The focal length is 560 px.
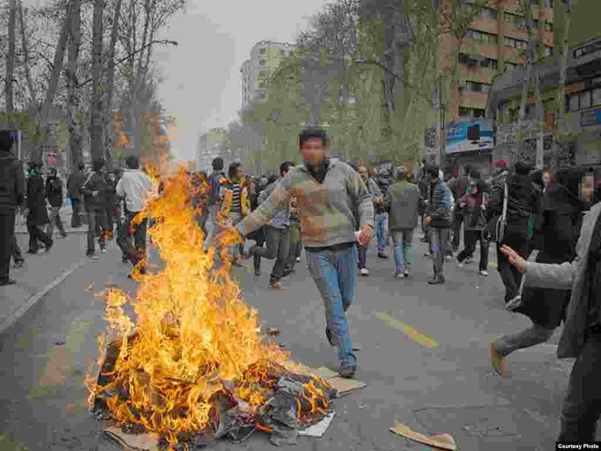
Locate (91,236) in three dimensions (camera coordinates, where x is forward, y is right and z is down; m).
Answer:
(12.60, -4.71, 0.24)

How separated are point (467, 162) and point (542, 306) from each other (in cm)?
4193

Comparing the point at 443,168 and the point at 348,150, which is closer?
the point at 443,168

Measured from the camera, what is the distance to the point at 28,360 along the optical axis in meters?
5.34

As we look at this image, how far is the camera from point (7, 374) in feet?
16.2

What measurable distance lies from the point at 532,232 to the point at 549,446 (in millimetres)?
4775

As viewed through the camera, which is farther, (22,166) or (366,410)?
(22,166)

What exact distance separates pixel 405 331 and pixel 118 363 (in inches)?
140

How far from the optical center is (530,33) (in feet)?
69.2

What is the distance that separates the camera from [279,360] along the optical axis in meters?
4.49

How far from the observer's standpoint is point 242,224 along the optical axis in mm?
4754

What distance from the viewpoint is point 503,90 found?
121 feet

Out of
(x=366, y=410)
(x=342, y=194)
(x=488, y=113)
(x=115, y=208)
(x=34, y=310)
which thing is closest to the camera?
(x=366, y=410)

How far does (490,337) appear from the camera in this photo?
6.16 meters

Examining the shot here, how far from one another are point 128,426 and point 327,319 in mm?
1910

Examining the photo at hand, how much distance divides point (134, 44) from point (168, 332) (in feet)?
111

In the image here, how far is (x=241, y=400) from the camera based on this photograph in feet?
12.2

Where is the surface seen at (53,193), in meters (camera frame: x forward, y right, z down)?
(15.90, -7.03, -0.91)

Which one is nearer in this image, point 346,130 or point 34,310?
point 34,310

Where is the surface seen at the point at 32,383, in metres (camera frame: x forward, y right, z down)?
(4.69, -2.25, 1.33)

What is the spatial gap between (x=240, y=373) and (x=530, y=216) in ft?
17.4

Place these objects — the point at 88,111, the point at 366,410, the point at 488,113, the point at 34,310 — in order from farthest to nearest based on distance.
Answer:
1. the point at 488,113
2. the point at 88,111
3. the point at 34,310
4. the point at 366,410

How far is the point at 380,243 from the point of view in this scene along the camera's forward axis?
13.0 meters
